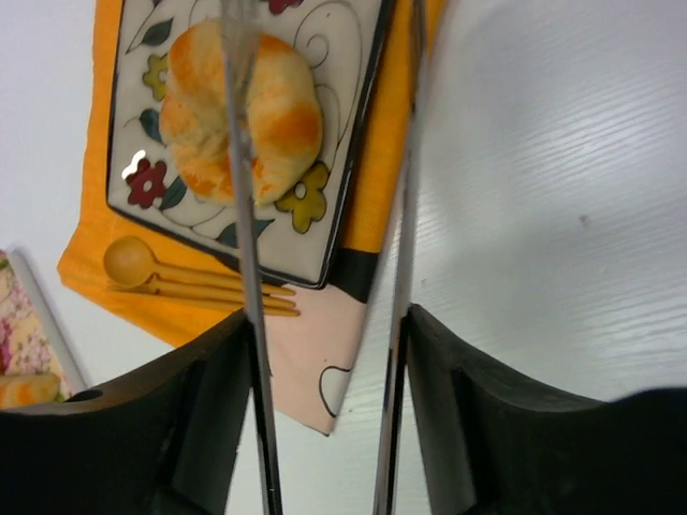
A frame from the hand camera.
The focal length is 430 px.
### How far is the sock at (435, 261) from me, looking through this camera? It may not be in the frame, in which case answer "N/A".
N/A

### What distance is there between the spot at (98, 238) and the spot at (63, 53)?
Around 0.165 m.

### The spot at (425, 280) vs the spot at (206, 214), which is nearer the lens?
Looks like the spot at (425, 280).

### How far away does the plate at (344, 140) sit from the point where this was shot? It may not be in the frame, in which case answer "N/A".
Around 0.246 m.

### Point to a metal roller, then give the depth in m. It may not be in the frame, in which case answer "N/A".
N/A

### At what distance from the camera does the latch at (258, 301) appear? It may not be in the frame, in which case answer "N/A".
N/A

